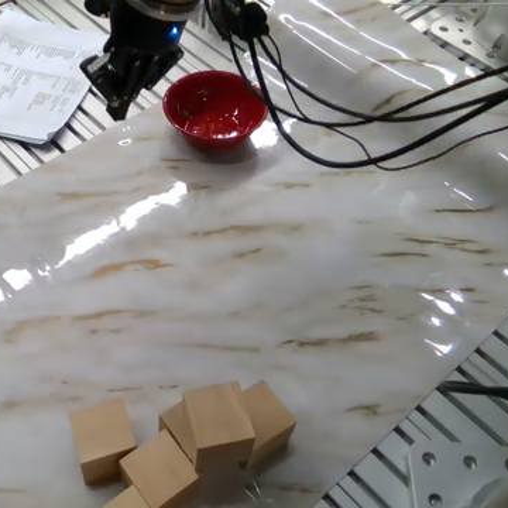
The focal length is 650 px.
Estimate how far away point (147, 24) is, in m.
0.615
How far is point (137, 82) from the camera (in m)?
0.717
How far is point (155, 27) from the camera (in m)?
0.618
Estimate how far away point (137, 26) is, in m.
0.619
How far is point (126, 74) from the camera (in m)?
0.686
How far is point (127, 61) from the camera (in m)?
0.674
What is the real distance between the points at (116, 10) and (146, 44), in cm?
4.2
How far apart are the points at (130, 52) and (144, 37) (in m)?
0.040
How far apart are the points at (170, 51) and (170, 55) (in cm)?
0.7
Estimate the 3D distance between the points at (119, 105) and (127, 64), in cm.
6.9
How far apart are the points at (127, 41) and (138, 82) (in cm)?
8.4
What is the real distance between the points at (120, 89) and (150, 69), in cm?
3.8
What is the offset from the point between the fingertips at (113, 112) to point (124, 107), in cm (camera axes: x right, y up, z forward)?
1.4, 0.1, -1.6
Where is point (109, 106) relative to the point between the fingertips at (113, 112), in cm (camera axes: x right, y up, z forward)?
-0.3, 0.2, -2.2
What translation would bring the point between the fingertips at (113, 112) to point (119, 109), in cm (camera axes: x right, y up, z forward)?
0.8, -0.1, -2.1
